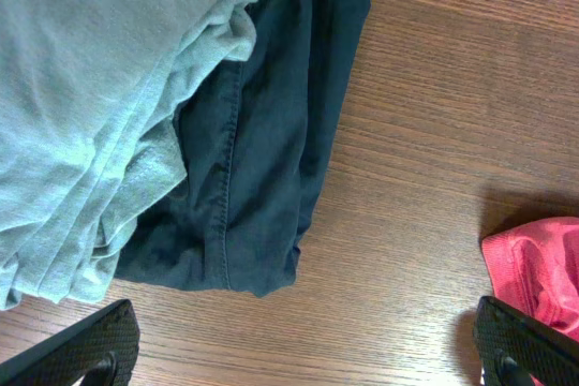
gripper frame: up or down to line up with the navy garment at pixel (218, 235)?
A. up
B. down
B. down
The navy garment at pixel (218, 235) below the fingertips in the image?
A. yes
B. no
B. no
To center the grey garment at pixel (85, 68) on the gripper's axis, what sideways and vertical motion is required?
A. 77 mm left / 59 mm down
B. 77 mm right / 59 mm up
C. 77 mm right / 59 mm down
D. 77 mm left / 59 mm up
D. 77 mm left / 59 mm up
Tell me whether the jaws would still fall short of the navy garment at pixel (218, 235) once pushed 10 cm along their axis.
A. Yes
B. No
B. No
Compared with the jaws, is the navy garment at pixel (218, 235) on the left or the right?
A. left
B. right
A. left
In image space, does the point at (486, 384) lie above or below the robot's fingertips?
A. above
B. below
B. below
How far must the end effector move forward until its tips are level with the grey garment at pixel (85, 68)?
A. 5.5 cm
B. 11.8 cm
A. 5.5 cm
